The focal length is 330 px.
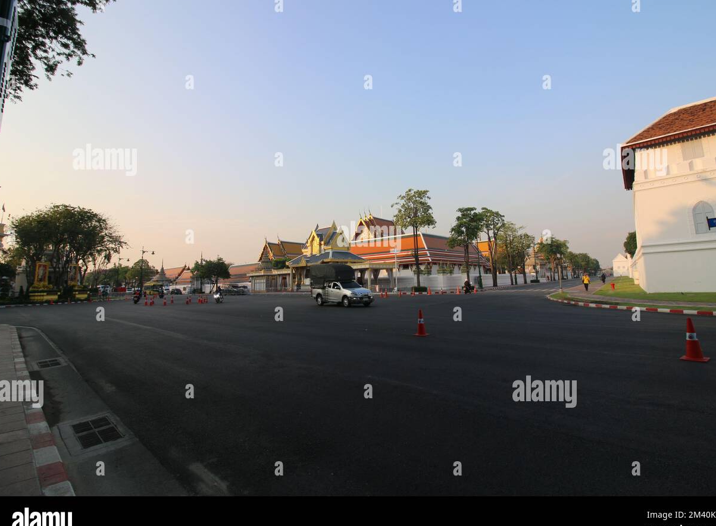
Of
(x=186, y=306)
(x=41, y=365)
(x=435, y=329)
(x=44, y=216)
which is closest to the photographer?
(x=41, y=365)

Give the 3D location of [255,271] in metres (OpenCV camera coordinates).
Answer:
(-21.28, 1.81, 69.04)

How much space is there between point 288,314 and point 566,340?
43.2ft

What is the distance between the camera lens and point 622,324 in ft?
33.6

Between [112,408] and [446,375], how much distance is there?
5098 mm

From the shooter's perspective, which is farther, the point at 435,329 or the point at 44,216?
the point at 44,216

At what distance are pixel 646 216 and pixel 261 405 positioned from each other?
88.2 feet

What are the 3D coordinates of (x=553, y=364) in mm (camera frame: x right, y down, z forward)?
(3569, 1852, 5847)

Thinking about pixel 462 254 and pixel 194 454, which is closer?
pixel 194 454

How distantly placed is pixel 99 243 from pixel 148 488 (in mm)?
51386

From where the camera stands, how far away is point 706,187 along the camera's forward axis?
19.1 meters

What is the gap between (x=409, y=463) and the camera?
2884mm

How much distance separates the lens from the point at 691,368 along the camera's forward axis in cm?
531

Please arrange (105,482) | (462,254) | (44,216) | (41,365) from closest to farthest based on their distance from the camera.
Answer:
(105,482) → (41,365) → (44,216) → (462,254)

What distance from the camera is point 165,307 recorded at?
27.7m

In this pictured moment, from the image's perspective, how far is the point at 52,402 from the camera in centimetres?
528

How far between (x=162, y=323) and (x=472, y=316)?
13.6 meters

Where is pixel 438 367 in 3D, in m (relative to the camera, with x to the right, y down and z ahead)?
(1.51, 1.94, 6.02)

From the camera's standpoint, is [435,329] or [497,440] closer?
[497,440]

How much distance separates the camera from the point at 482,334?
9.40 metres

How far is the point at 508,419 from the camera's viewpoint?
373 centimetres

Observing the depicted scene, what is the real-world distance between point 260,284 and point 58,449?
68168mm
